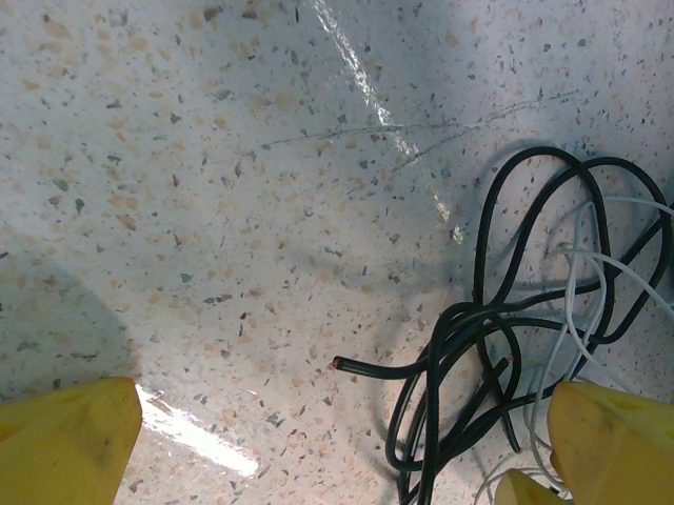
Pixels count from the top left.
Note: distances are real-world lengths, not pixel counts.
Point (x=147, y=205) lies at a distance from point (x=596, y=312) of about 0.185m.
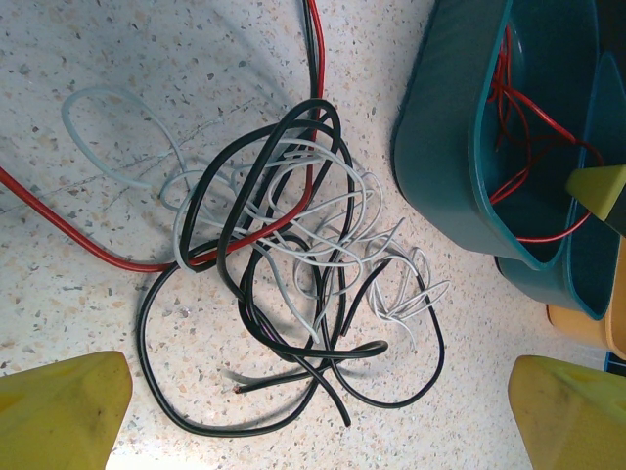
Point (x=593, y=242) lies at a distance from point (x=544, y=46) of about 0.220m.
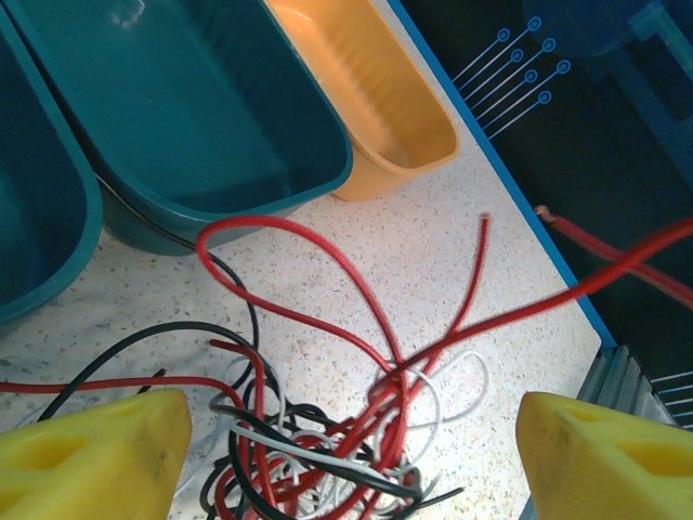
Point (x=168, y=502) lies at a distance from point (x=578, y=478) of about 0.078m.
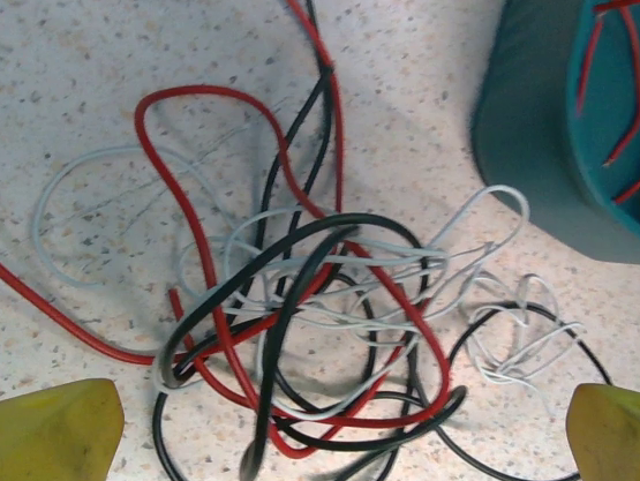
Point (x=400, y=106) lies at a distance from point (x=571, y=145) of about 0.079m.
